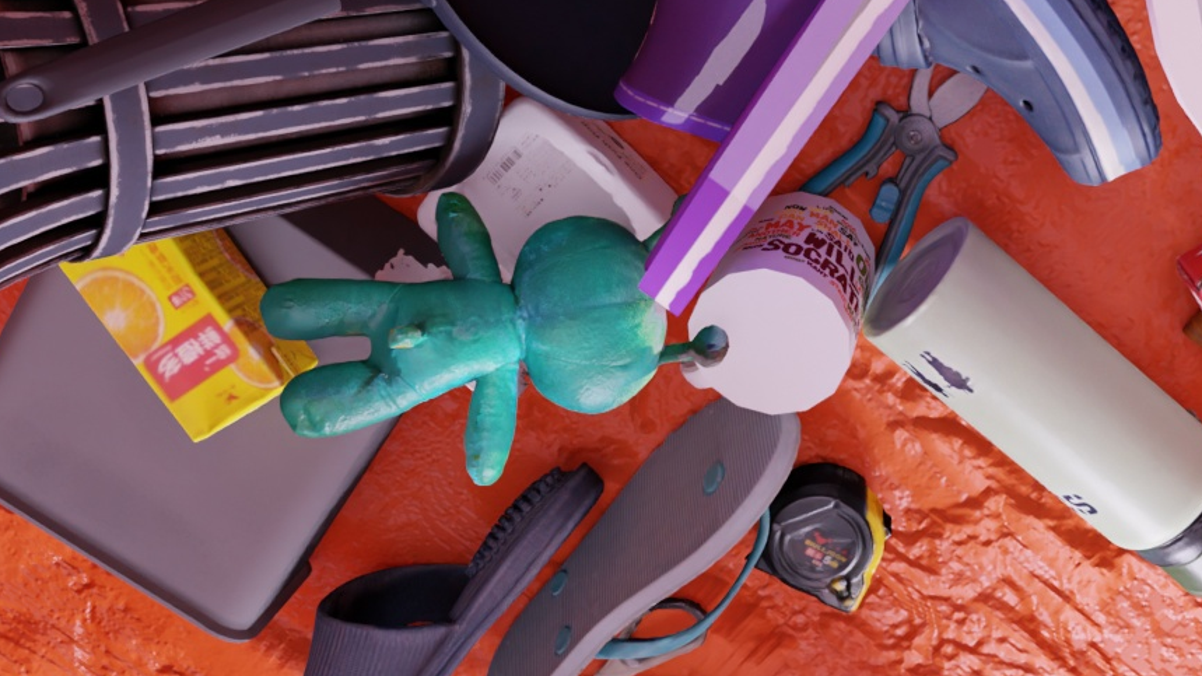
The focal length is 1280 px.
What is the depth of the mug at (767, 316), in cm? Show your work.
Edge pixels: (830, 198), (741, 406)
Real span across the view: about 11.0 cm
Span in the image = sqrt((830 - 741)^2 + (406 - 198)^2) = 226 px
Distance = focal length * real span / span in the image = 1280 * 11.0 / 226 = 62.3 cm
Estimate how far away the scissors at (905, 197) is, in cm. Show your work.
Edge pixels: (966, 74), (866, 298)
Real span across the view: about 12.3 cm
Span in the image = sqrt((966 - 866)^2 + (298 - 74)^2) = 245 px
Distance = focal length * real span / span in the image = 1280 * 12.3 / 245 = 64.3 cm
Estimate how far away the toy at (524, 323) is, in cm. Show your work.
Edge pixels: (293, 432), (657, 234)
Real span across the view: about 17.7 cm
Span in the image = sqrt((657 - 293)^2 + (432 - 234)^2) = 414 px
Distance = focal length * real span / span in the image = 1280 * 17.7 / 414 = 54.7 cm
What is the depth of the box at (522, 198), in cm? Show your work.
Edge pixels: (376, 276), (674, 193)
Real span across the view: about 14.8 cm
Span in the image = sqrt((674 - 376)^2 + (276 - 193)^2) = 309 px
Distance = focal length * real span / span in the image = 1280 * 14.8 / 309 = 61.3 cm
